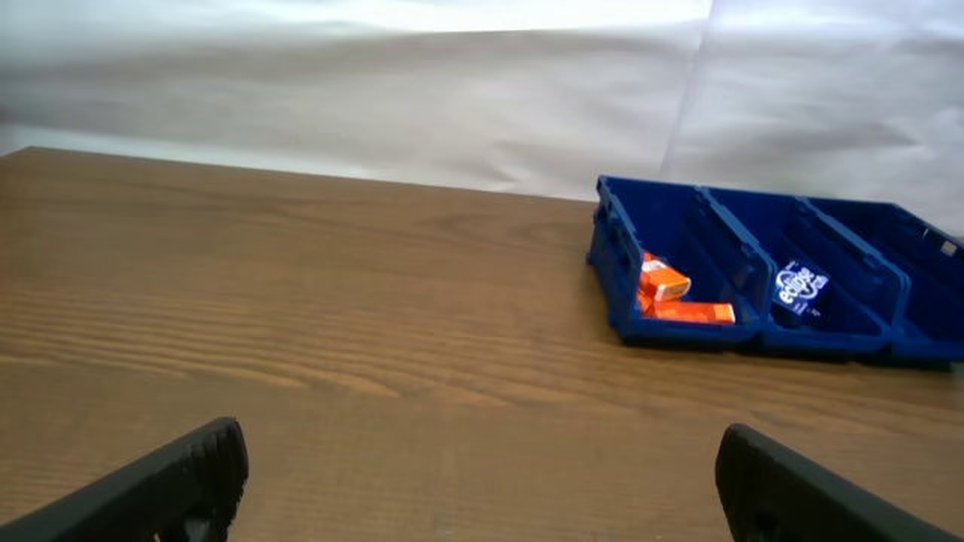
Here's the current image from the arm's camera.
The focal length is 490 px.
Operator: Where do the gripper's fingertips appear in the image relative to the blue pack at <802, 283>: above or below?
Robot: below
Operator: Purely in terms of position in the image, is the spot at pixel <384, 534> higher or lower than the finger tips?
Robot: lower
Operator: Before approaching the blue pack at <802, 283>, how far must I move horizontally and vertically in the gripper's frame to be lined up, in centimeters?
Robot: 24.6 right, 10.8 down
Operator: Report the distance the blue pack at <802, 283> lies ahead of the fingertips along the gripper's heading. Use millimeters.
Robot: 289
